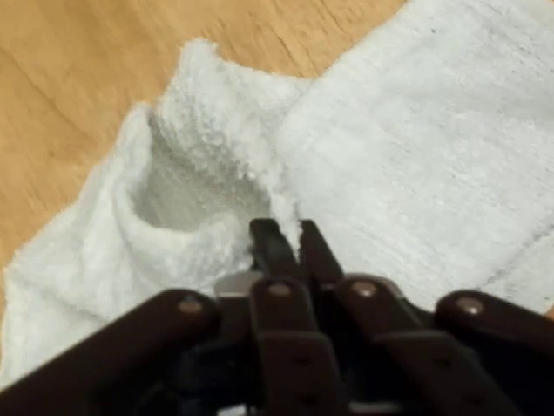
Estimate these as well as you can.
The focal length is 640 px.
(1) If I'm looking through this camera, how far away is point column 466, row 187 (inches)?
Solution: 9.5 in
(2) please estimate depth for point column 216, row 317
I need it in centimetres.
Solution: 12.1 cm
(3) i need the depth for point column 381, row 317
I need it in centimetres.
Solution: 12.4 cm
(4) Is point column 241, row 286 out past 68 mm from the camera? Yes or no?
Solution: yes
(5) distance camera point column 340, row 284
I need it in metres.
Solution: 0.135 m
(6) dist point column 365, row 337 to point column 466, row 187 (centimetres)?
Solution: 13.9 cm
